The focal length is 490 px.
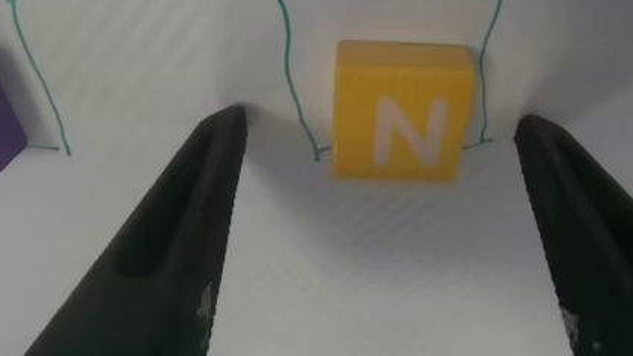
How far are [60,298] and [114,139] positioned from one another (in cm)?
7.0

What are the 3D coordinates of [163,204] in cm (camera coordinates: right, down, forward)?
(-2.9, 0.5, 9.5)

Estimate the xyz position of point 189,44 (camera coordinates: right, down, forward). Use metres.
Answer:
(-0.030, -0.031, 0.114)

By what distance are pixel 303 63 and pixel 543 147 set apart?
5.8 centimetres

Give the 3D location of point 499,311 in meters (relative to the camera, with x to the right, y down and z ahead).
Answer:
(0.062, 0.045, 0.163)

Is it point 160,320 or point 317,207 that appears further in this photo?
point 317,207

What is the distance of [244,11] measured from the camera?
109mm

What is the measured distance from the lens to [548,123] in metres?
0.112

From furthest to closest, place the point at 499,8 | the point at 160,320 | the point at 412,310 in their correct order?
the point at 412,310, the point at 499,8, the point at 160,320

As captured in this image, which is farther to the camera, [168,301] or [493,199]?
[493,199]

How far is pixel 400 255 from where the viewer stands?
0.491 ft

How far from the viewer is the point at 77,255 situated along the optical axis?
15.6cm

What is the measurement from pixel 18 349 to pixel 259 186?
12.1 cm

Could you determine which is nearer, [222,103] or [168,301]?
[168,301]

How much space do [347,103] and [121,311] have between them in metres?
0.059

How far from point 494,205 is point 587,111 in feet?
0.117

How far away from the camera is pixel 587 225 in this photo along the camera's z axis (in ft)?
0.284

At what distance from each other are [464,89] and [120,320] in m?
0.077

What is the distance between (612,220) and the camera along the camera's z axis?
8.9 cm

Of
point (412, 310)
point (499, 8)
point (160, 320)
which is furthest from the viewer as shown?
point (412, 310)

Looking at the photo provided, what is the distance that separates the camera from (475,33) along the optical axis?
0.356ft

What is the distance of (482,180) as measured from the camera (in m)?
0.132

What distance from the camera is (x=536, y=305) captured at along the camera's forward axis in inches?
6.30
